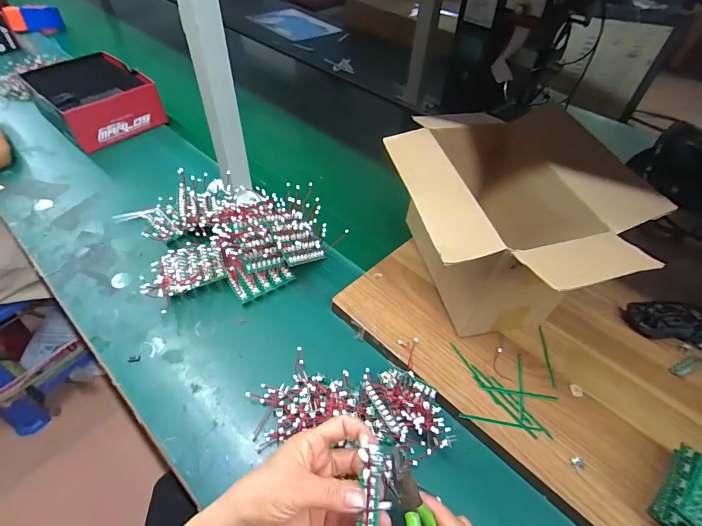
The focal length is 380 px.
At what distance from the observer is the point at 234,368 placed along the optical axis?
0.485 meters

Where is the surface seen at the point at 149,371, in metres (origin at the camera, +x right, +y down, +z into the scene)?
(-0.255, 0.138, 0.482)

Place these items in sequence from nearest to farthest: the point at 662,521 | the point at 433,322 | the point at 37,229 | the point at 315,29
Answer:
the point at 662,521, the point at 433,322, the point at 37,229, the point at 315,29

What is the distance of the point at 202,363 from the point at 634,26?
2.438 m

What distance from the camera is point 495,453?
0.411m

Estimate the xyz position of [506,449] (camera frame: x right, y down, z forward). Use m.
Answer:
(0.165, 0.199, 0.404)

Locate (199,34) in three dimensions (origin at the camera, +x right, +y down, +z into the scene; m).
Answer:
(-0.196, -0.297, 0.494)

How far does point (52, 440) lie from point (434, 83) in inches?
56.96

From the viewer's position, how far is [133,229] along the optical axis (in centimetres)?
63.3

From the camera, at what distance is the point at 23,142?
0.803 meters

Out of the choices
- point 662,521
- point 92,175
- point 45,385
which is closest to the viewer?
point 662,521

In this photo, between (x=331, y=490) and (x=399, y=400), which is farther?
(x=399, y=400)

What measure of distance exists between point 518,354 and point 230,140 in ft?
1.755

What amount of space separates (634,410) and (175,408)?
52.8 centimetres

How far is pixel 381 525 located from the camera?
28.2 cm

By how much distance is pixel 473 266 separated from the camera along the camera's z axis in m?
0.424

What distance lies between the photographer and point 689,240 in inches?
23.97

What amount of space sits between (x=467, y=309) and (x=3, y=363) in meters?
1.242

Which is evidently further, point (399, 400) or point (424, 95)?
point (424, 95)

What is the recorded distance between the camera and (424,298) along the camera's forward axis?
54.1 centimetres

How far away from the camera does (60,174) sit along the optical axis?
2.439ft

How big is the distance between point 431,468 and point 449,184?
0.311m

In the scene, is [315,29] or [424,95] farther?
[315,29]
